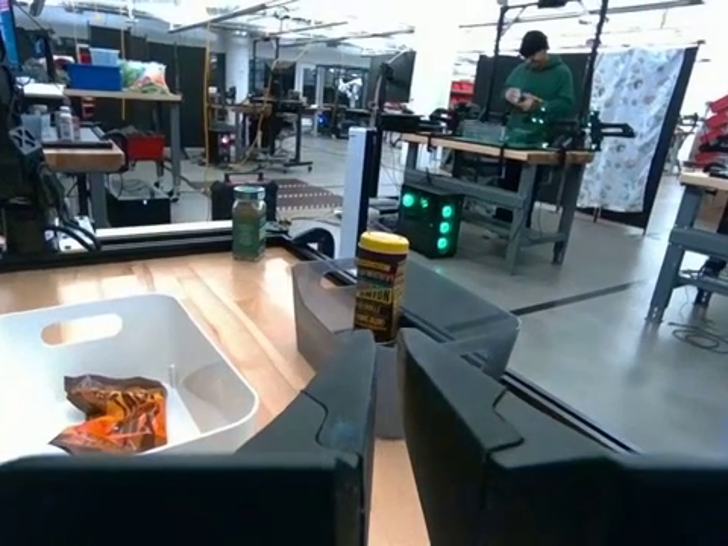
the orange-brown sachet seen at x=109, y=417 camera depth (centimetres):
33.6
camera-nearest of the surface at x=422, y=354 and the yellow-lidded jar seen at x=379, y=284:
surface at x=422, y=354
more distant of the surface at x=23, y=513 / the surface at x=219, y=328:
surface at x=219, y=328
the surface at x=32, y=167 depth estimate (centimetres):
58.9
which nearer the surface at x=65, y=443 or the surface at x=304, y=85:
surface at x=65, y=443
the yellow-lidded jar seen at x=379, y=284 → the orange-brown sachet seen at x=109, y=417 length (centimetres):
28.2
